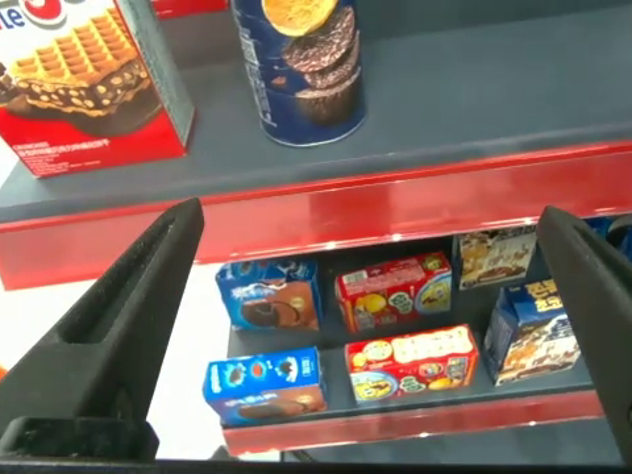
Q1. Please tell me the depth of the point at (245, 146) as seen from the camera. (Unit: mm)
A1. 234 mm

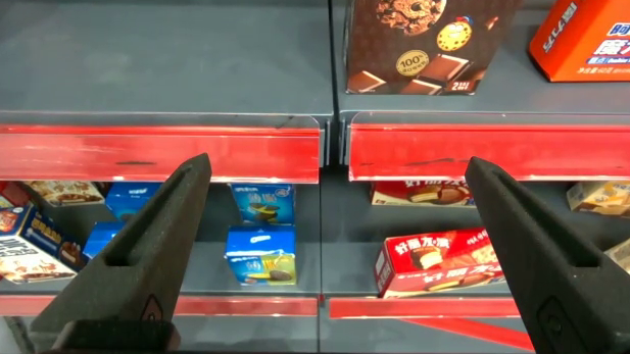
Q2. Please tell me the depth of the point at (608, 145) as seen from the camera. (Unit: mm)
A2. 220 mm

